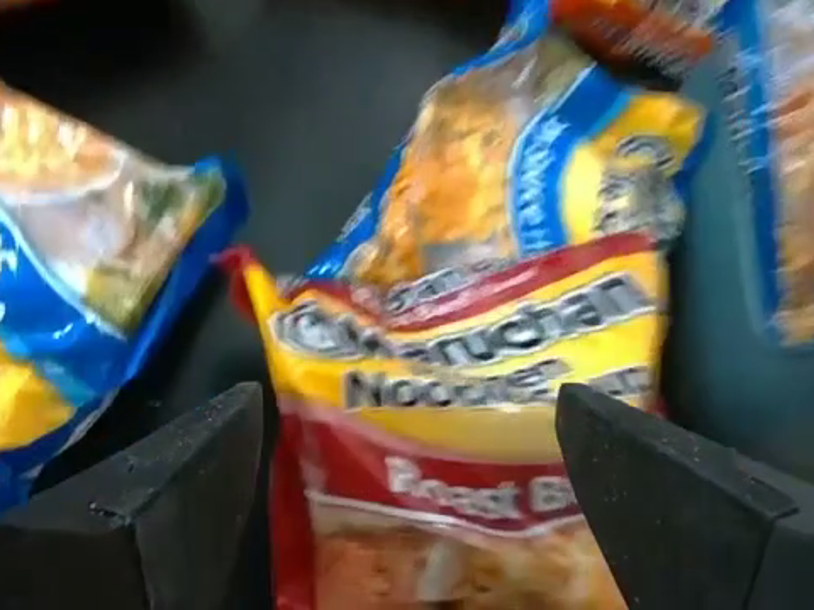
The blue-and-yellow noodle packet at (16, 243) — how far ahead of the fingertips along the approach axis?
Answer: About 1.5 inches
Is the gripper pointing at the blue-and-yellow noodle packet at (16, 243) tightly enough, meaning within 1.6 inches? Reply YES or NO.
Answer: NO
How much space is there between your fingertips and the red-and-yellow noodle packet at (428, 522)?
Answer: About 1.0 inches
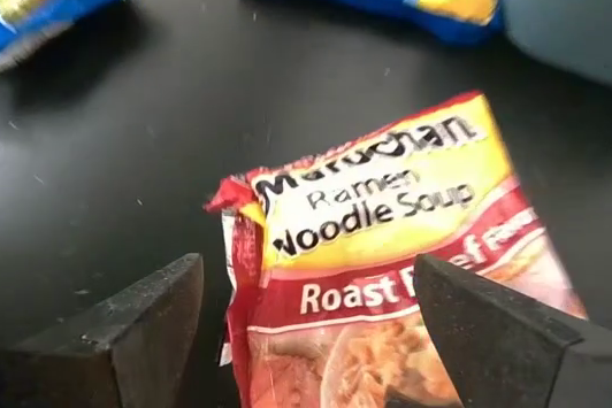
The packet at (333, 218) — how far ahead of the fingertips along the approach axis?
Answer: About 0.8 inches
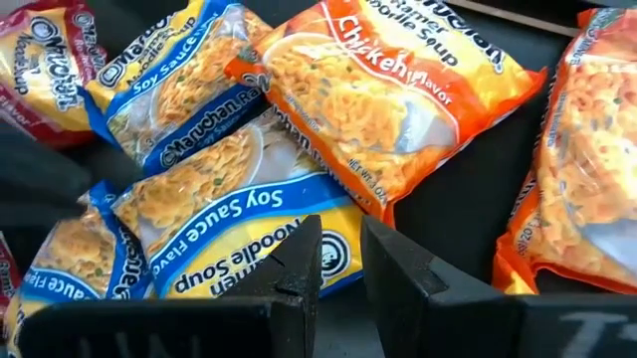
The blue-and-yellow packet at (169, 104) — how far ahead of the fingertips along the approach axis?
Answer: About 4.6 inches
